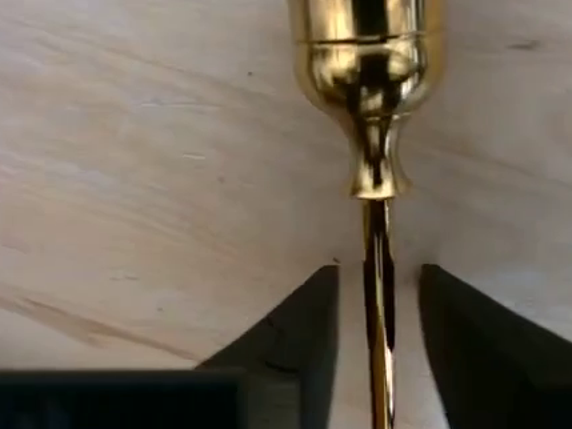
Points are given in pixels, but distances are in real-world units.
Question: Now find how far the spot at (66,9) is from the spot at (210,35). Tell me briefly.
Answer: Just about 34 millimetres.

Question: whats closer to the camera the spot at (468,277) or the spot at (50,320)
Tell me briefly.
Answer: Closer: the spot at (468,277)

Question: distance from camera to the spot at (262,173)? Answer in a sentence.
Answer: I'd estimate 104 millimetres.

